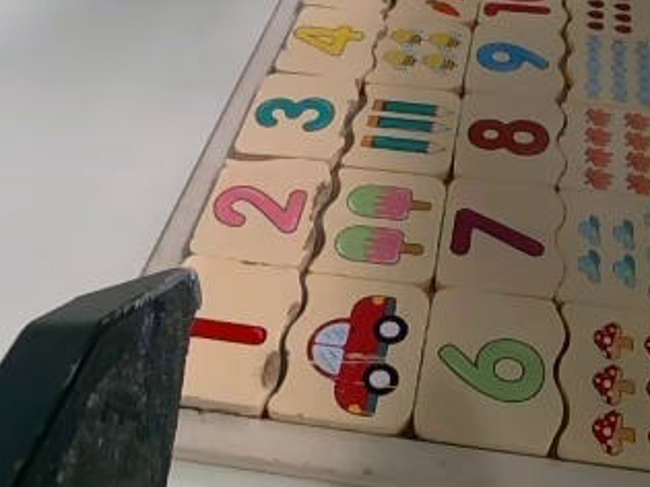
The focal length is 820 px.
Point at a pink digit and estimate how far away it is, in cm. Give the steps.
Pixel: (283, 219)
Endpoints: (213, 205), (304, 212)
Span in the image = √((304 − 213)² + (212 − 205)²) = 91 px
Real span ≈ 2.3 cm
Distance from the camera = focal length × real span ÷ span in the image = 820 × 2.3 ÷ 91 = 20.7 cm
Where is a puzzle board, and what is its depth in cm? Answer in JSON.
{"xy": [452, 159], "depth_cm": 21.2}
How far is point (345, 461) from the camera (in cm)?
15.2
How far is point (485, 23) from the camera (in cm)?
25.9
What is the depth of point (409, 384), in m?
0.163
